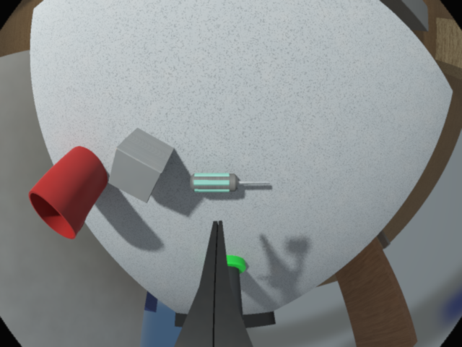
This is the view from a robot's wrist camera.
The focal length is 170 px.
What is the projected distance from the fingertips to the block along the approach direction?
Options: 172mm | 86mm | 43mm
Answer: 43mm
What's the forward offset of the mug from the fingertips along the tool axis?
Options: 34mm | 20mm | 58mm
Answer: 20mm
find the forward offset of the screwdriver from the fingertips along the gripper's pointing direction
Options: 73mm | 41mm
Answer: 73mm
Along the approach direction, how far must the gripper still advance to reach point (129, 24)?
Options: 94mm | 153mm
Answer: 94mm
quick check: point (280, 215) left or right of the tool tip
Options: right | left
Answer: right
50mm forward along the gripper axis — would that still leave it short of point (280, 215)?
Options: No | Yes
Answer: Yes
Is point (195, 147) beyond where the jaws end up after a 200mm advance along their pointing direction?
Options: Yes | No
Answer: No
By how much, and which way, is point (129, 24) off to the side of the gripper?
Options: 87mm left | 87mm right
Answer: 87mm left
